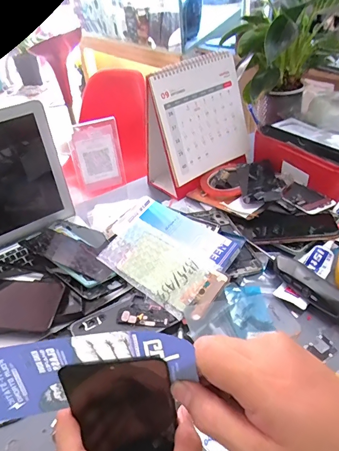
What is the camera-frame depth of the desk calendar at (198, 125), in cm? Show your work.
Edge pixels: (184, 59), (184, 197)
Physical span across the line of sight ≈ 27.2 cm
Span in pixels = 197 - 59 = 138 px
Focal length ≈ 360 px
Depth = focal length · physical span / span in pixels = 360 · 27.2 / 138 = 71.0 cm
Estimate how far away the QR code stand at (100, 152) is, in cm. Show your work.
Edge pixels: (89, 121), (102, 193)
Physical span across the line of sight ≈ 12.3 cm
Span in pixels = √((102 - 89)² + (193 - 121)²) = 73 px
Depth = focal length · physical span / span in pixels = 360 · 12.3 / 73 = 60.7 cm
